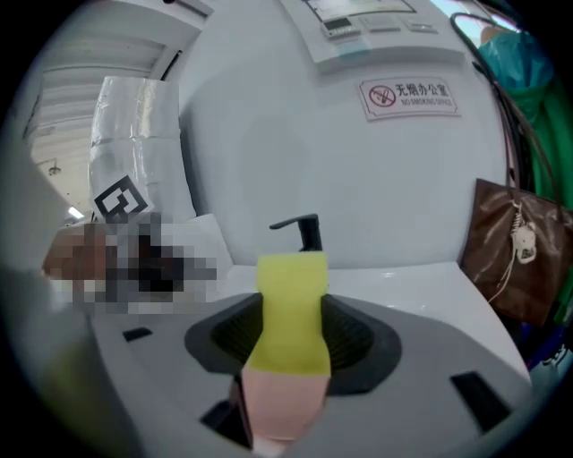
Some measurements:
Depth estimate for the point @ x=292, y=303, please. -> 10.7 centimetres.
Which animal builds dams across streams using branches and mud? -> The beaver
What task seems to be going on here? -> The gripper seems to be holding or moving a yellow and pink object near a white surface.
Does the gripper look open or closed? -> Closed around an object
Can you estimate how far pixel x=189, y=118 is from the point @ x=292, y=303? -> 89.5 centimetres.
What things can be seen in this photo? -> There is a yellow and pink object, dark gripper fingers, a no smoking sign, a black handle-like object, a brown bag, green and blue material, and a silvery wrapped object with a black and white square marker.
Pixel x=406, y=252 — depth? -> 27.2 centimetres.
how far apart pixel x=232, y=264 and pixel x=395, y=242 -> 56.1 centimetres.
